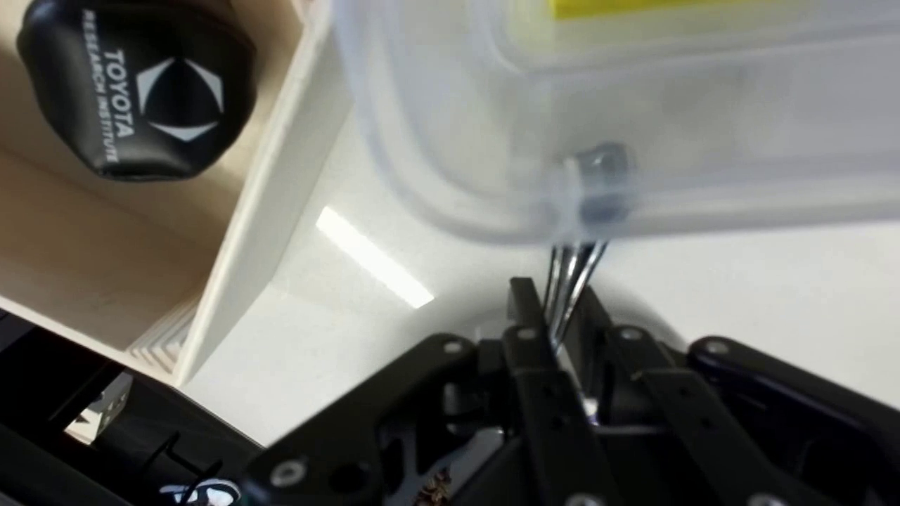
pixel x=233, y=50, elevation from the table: 1.2 inches
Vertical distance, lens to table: 6.7 inches
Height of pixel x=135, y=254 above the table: 0.8 inches
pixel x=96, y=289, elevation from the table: 1.7 inches
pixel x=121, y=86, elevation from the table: 1.9 inches
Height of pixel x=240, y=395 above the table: 0.0 inches
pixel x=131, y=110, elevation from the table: 1.9 inches
